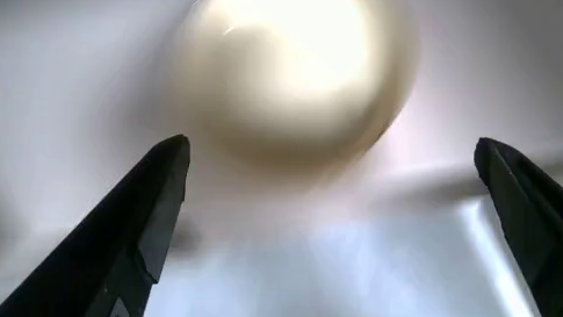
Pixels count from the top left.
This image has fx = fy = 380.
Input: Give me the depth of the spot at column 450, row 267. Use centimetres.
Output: Approx. 56.7 cm.
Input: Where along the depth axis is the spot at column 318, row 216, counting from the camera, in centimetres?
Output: Approx. 50.5 cm.
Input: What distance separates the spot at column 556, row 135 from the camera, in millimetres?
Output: Approx. 217 mm.
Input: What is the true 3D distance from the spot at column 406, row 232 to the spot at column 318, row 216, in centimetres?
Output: Approx. 17.9 cm.
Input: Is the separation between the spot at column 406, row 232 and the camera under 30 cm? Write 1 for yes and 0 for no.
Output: 0
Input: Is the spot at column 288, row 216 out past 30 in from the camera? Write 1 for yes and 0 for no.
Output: 0
